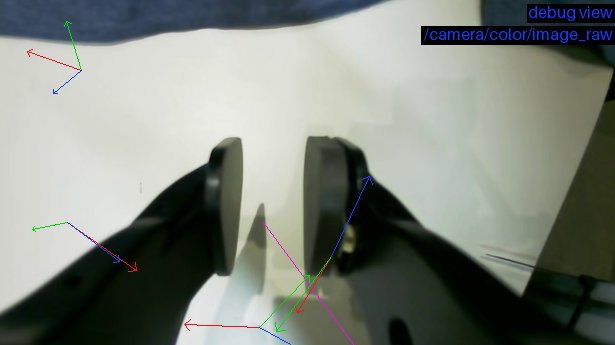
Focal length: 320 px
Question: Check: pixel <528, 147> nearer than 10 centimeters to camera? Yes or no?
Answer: No

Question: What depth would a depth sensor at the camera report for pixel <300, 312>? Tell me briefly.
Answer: Approximately 17.5 centimeters.

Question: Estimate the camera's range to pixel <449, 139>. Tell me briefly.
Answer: Looks like 19.9 centimeters.

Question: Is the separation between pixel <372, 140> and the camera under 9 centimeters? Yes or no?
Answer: No

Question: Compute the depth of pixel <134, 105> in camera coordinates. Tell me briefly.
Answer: Close to 17.4 centimeters.

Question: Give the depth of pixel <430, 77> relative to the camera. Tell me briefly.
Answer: Depth: 20.2 centimeters.

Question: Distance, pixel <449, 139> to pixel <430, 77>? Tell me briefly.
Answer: About 3.9 centimeters.

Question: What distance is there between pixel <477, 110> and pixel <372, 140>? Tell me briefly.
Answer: Approximately 6.8 centimeters.

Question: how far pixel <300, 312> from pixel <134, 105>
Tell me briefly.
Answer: Just about 14.7 centimeters.

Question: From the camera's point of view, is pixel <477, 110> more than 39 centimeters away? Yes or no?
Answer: No

